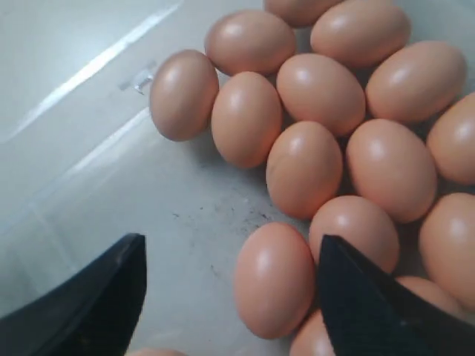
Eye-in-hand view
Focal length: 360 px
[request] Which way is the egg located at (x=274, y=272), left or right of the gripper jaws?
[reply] right
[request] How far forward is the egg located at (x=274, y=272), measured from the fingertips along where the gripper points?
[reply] 0.043 m
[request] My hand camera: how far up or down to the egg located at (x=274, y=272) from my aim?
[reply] down by 0.038 m
